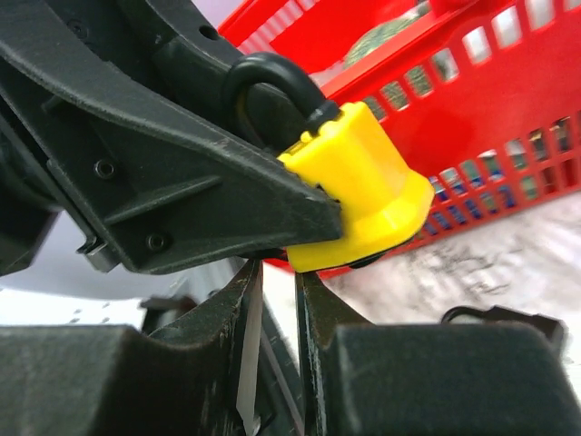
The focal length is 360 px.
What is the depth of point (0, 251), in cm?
19.9
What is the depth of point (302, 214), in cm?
9.1
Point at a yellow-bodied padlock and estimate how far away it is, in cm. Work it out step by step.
Position in the image: (351, 159)
Endpoints: (300, 140), (380, 251)
Size in the image = √((380 − 300)² + (251 − 140)²) = 137 px
Actual size ≈ 3.6 cm
Distance from the camera = focal length × actual size / size in the image = 360 × 3.6 / 137 = 9.5 cm
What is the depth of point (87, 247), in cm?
13.2
